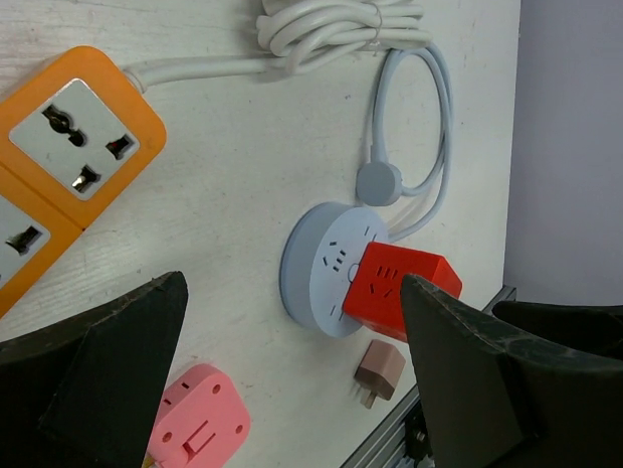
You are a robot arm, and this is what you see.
- Could you estimate how far the point at column 137, row 146 is from the camera? Use meters. Number only.
= 0.163
- What's the spatial distance between the point at column 121, row 460 and the point at column 162, row 215? Use meters. Number only.
= 0.133
- how much further back is the point at column 131, row 30 compared to the point at column 121, row 460
Use meters. Number only.
= 0.085
- I want the one farther from the camera, the point at column 13, row 383 or the point at column 444, row 339.
= point at column 444, row 339
- I want to know how far the point at column 162, row 215 is from the camera. Use meters. Number only.
= 0.209
- depth from camera for the point at column 161, row 157
Use meters. Number only.
= 0.204
- Find the distance between the point at column 131, row 30 and the point at column 137, row 146. Use meters. Number only.
= 0.063
- I want to know how far the point at column 161, row 157 is from the point at column 444, row 339. Use meters. Number only.
= 0.166
